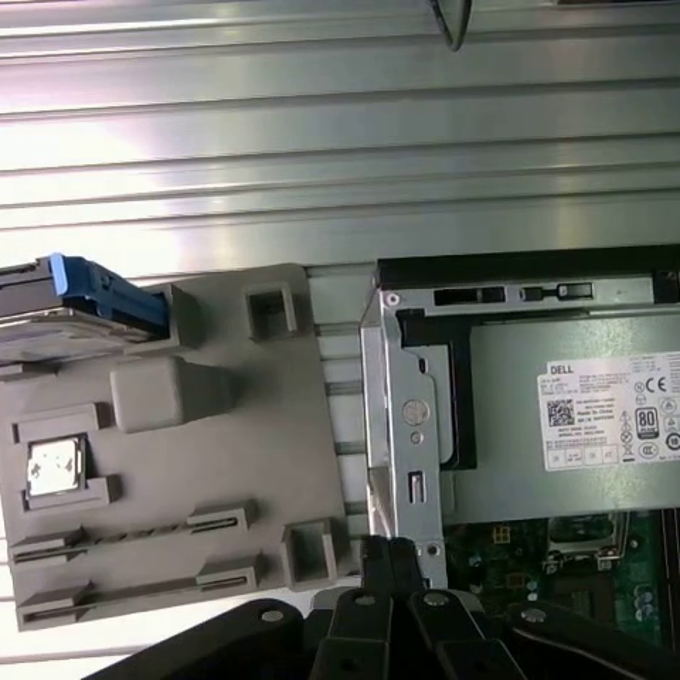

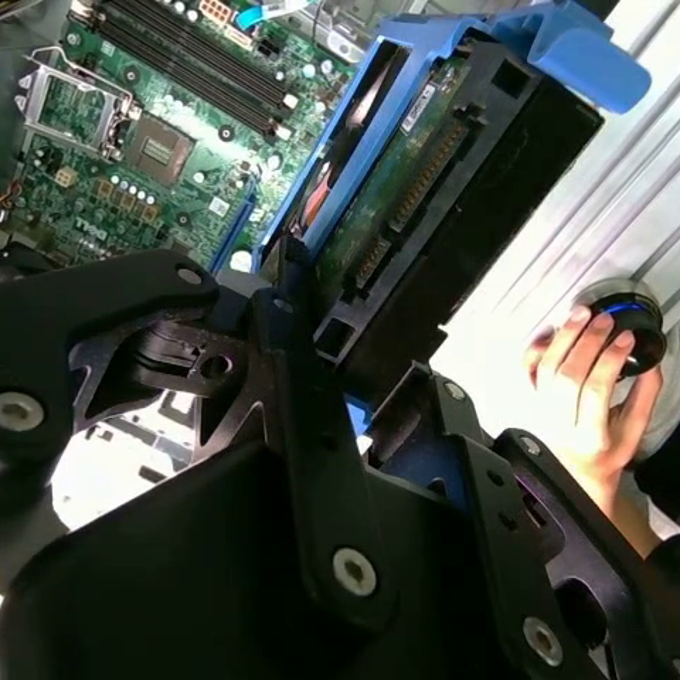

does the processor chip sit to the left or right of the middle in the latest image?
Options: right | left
left
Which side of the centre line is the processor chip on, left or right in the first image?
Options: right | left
left
